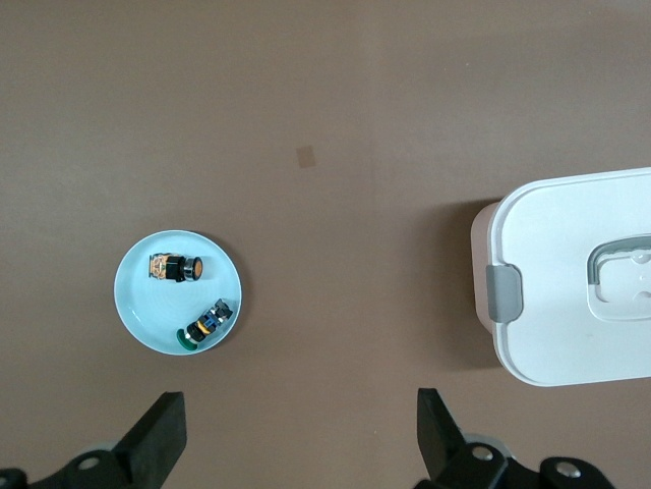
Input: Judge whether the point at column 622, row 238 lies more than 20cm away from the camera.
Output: yes
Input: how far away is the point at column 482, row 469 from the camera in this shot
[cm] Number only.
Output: 9.8
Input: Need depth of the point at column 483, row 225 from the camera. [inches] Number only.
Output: 18.6
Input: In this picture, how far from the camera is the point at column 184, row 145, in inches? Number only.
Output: 22.2
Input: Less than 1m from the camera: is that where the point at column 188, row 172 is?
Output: yes
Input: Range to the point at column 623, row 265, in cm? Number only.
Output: 43.3
